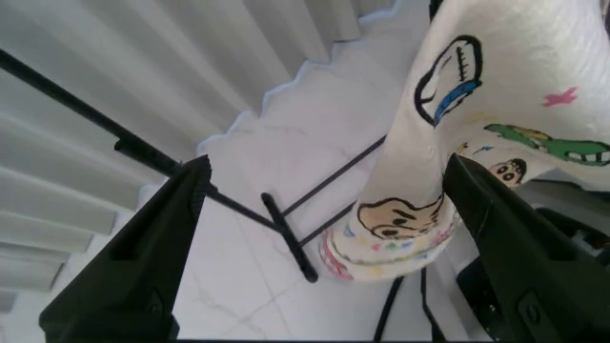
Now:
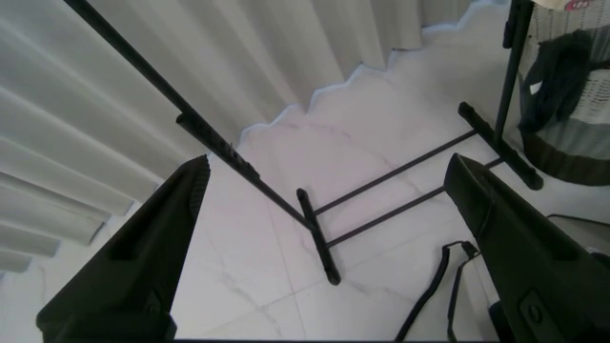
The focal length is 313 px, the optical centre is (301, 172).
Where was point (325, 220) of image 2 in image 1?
[294, 220]
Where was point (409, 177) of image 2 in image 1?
[368, 164]
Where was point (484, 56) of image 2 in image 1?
[420, 38]
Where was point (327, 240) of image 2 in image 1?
[299, 239]
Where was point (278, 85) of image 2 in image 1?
[226, 92]
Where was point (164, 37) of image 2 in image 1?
[95, 60]
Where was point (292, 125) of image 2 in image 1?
[247, 130]
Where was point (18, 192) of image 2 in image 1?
out of view
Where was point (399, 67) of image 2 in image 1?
[343, 58]
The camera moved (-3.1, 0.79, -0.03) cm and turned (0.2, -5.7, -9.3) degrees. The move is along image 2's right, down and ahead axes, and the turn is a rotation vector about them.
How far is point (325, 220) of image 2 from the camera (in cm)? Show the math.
Match in image 1: (294, 220)
Lens distortion: small
With the camera's turn undone = (294, 220) rotated by (-0.2, 5.7, 9.3) degrees = (317, 222)
Disparity in x = 317 - 325 = -8 px, too small to triangulate
Depth by eye ≈ 120.8 cm
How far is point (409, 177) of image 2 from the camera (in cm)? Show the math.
Match in image 1: (368, 164)
Lens distortion: small
With the camera's turn undone = (368, 164) rotated by (-0.2, 5.7, 9.3) degrees = (402, 179)
Disparity in x = 402 - 409 = -7 px, too small to triangulate
Depth by eye ≈ 116.2 cm
